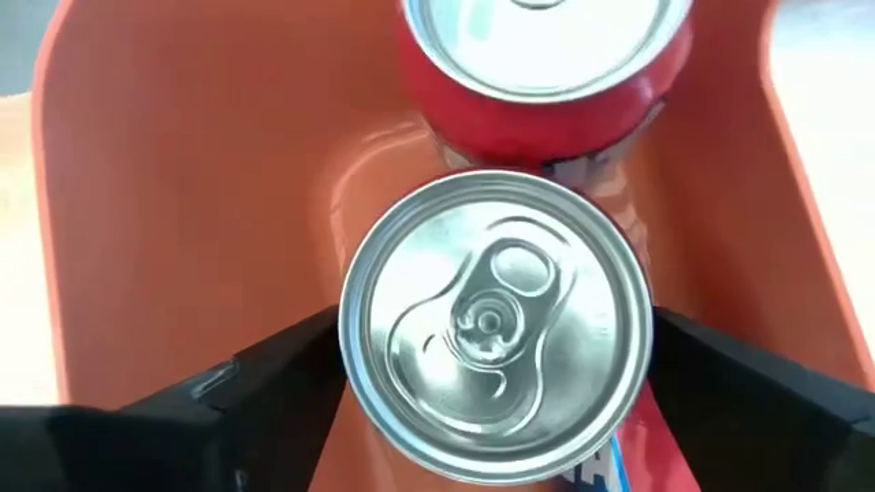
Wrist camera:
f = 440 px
Input: In the end effector's frame, what's the up/down move from the current aim to the orange bin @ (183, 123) in m? Just the number. Positive means up.
Output: 0.046
Input: Which direction, left or right, aligns the end effector with the orange bin?
Output: left
Input: The can @ (496, 321): how far above or below the gripper axis, as the wrist camera sees it in m? Just the number. Positive means up.
Output: 0.017
Input: Distance the end effector must still advance to draw even with the orange bin in m? Just the number.
Output: 0.046
Input: Tell me the distance between the camera and the can @ (496, 321). Give it in m. Just the number.
Output: 0.079
